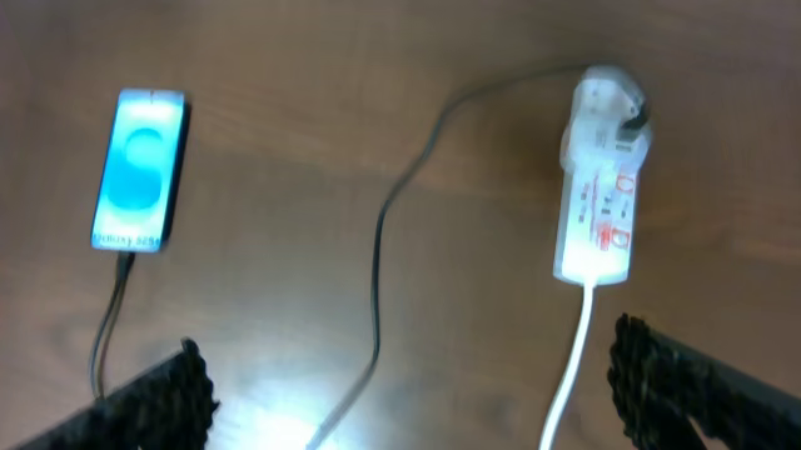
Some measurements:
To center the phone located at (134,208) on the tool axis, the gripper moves 0.26 meters left and 0.08 meters down.
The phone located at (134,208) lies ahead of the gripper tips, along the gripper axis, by 0.30 meters.
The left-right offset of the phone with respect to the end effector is 0.26 meters left.
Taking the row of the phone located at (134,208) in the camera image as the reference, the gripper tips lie below it.
